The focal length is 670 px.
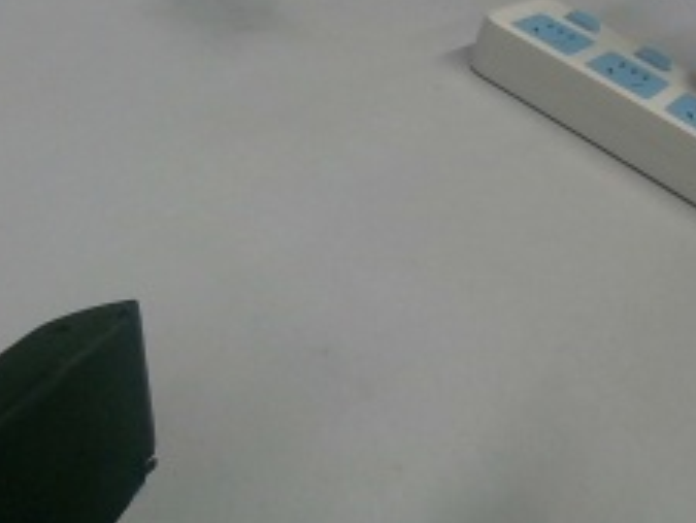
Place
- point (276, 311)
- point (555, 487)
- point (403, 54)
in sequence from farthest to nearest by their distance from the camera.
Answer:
point (403, 54) → point (276, 311) → point (555, 487)

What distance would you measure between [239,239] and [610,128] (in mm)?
182

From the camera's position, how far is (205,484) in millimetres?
157

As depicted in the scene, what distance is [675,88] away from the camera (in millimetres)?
306

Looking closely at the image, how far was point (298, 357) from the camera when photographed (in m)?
0.189

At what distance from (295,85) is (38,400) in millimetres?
243

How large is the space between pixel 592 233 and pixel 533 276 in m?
0.044

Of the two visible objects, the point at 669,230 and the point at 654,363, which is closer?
the point at 654,363

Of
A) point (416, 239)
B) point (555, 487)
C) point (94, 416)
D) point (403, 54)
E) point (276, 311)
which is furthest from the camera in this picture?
point (403, 54)

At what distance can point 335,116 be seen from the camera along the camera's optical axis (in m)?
0.284

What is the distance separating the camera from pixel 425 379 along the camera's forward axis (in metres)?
0.191

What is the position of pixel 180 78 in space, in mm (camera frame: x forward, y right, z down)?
(282, -67, -74)

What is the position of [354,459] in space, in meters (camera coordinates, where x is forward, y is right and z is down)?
(0.168, 0.002, 0.050)

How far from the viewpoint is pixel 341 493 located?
0.529 feet

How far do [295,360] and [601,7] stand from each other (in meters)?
0.390

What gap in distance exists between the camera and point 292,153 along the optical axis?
0.259 m

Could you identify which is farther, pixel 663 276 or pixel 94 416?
pixel 663 276

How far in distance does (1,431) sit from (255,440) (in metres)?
0.107

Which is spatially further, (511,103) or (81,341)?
(511,103)

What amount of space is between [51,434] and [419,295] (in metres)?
0.154

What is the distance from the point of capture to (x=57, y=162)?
0.229 metres

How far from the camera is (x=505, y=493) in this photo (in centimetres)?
16.8

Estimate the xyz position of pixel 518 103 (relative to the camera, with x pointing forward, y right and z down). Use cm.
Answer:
(32.6, 8.4, -7.8)
